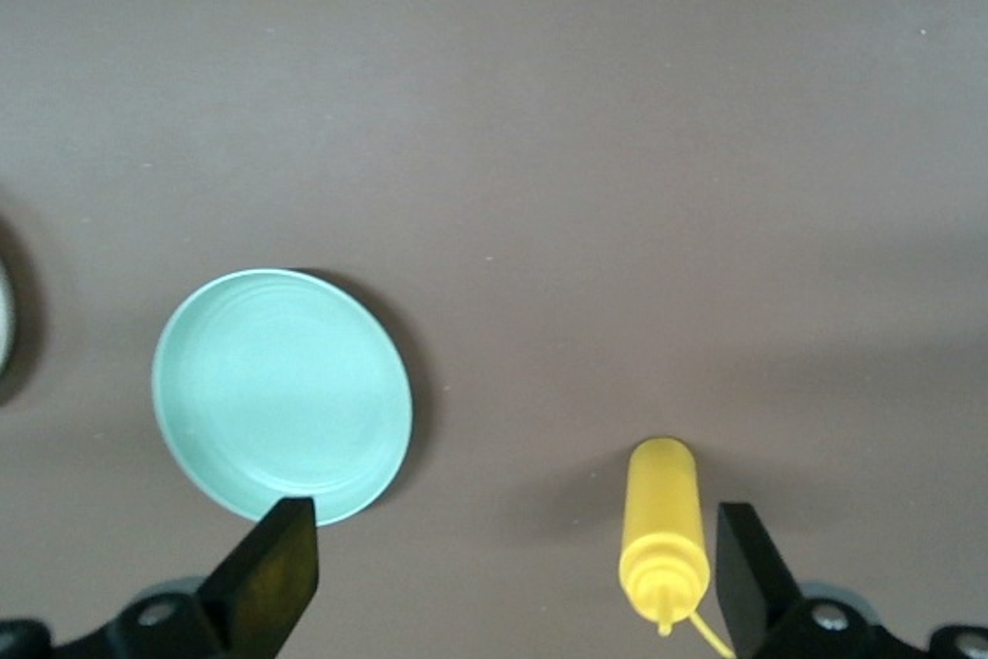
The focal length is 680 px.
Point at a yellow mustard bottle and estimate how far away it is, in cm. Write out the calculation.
Location: (664, 536)
Endpoints: (624, 536), (703, 536)
Size in pixels = 703 − 624 = 79 px
Real size ≈ 4.3 cm
Distance from the camera = focal length × real size ÷ size in pixels = 680 × 4.3 ÷ 79 = 37.0 cm
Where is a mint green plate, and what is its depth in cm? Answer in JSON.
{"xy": [284, 395], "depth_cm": 51.6}
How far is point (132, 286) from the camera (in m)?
0.52
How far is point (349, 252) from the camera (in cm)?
49.7
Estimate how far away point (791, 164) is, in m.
0.45
